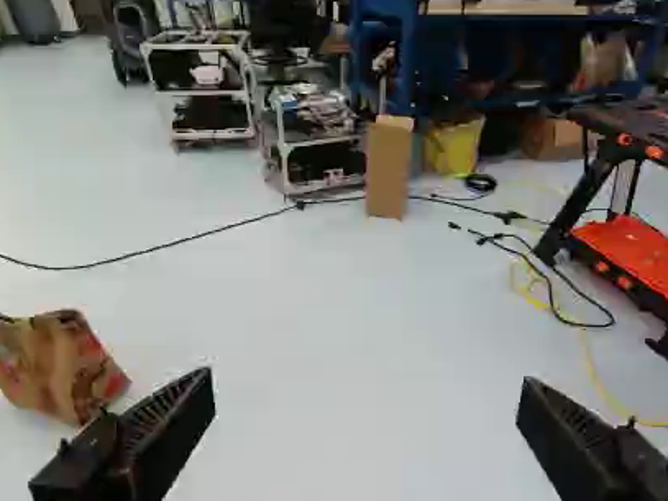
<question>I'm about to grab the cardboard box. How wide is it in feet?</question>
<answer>roughly 0.7 feet</answer>
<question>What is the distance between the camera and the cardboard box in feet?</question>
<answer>roughly 6.3 feet</answer>
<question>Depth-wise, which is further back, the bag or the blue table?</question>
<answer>the blue table</answer>
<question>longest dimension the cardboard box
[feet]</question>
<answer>roughly 1.6 feet</answer>
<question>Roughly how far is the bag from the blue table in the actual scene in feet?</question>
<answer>roughly 8.1 feet</answer>
